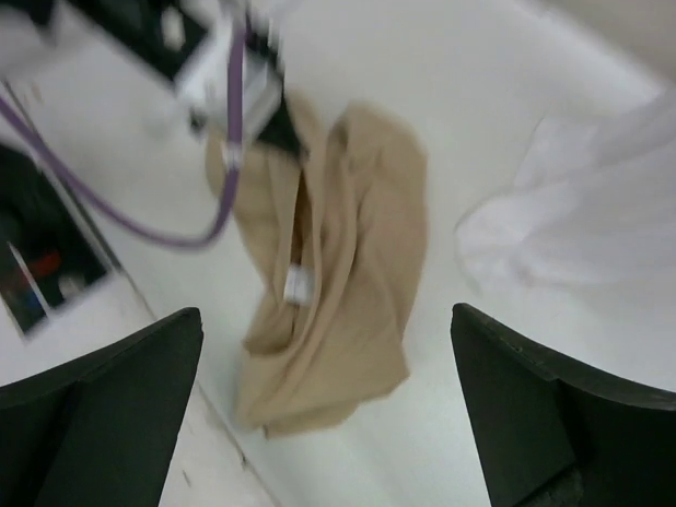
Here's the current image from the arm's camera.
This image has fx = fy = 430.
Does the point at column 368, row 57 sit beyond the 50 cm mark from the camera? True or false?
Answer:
true
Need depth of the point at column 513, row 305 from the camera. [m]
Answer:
Its depth is about 0.479 m.
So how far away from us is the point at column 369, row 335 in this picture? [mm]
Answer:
Roughly 434 mm.
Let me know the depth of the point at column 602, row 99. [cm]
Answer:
58.4 cm from the camera.
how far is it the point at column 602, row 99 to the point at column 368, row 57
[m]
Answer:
Just about 0.328 m.
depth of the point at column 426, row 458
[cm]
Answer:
Somewhere near 42.2 cm.
